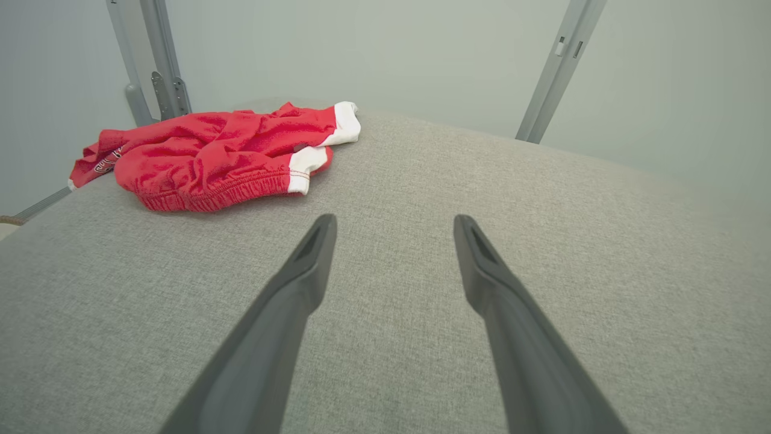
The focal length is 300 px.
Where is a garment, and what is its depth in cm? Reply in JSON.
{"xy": [223, 154], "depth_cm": 21.6}
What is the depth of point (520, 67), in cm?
67.4
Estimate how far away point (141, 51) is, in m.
0.690
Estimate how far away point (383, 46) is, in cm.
67.2
